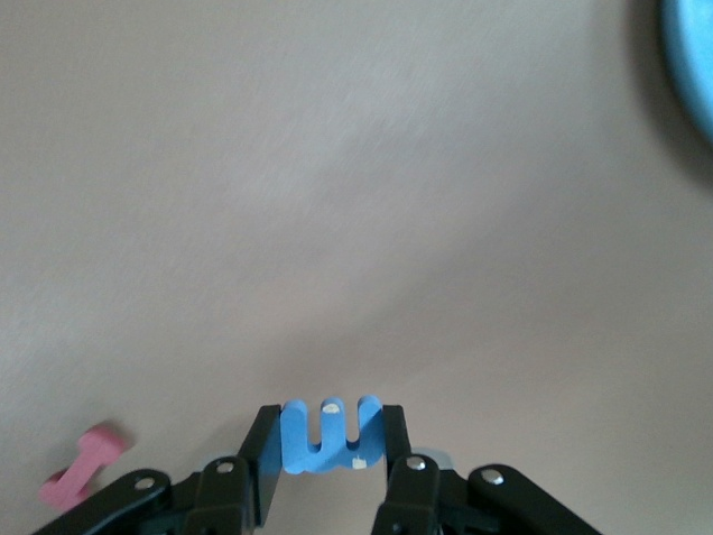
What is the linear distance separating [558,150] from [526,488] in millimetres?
187

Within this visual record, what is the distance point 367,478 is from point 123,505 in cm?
13.7

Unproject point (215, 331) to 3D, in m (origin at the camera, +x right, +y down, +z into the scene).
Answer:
(-0.063, 0.029, 0.195)

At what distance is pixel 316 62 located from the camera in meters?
0.203

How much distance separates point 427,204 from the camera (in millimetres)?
216

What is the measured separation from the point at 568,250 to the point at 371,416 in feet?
0.506

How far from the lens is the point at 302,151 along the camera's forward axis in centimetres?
20.2

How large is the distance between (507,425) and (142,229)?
204mm

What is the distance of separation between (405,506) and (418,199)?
15.1 cm

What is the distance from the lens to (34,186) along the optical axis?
0.587 feet

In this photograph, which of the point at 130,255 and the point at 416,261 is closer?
the point at 130,255

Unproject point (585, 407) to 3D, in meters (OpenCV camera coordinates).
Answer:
(0.128, 0.078, 0.239)

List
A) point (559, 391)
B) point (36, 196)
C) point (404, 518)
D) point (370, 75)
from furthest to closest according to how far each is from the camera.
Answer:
point (559, 391)
point (370, 75)
point (36, 196)
point (404, 518)

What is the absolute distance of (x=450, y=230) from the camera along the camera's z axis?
0.719 ft

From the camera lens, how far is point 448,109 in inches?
8.58

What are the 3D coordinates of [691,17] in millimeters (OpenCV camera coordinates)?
(169, -127, 218)

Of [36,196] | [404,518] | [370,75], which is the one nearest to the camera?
[404,518]

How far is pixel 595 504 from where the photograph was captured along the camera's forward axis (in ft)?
0.793

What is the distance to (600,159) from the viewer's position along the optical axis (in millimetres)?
237

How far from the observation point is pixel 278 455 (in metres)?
0.147

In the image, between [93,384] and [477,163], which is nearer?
[93,384]

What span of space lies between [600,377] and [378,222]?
0.506ft
